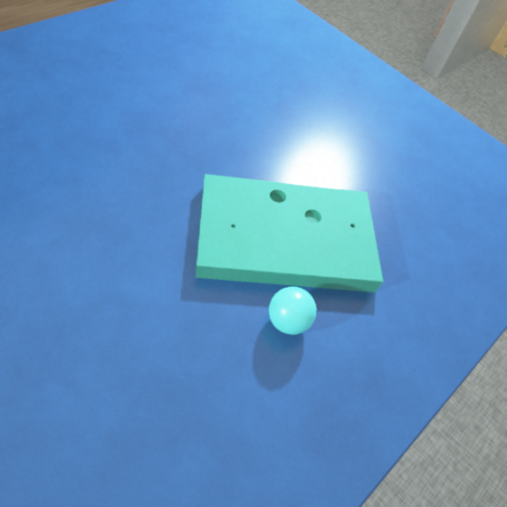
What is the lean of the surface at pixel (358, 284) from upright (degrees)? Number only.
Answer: 1
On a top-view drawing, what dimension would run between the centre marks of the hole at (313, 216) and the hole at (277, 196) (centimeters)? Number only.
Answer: 4
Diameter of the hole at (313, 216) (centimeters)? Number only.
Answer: 2
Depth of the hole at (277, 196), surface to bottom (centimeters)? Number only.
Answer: 1
